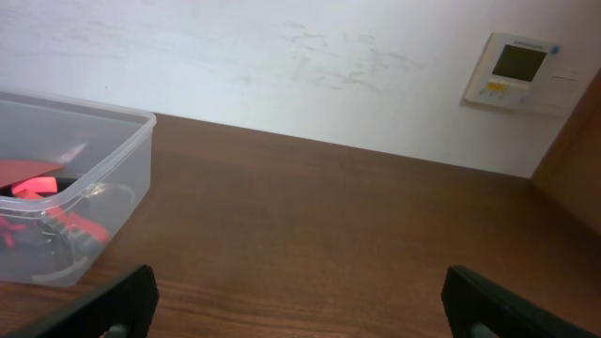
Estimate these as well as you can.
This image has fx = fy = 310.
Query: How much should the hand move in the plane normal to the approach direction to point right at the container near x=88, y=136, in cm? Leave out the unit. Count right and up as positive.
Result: (-25.3, -4.5)
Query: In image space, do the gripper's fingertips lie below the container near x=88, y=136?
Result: yes
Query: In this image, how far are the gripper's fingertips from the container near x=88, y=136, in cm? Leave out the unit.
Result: 37.5
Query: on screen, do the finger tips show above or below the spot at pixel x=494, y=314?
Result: above
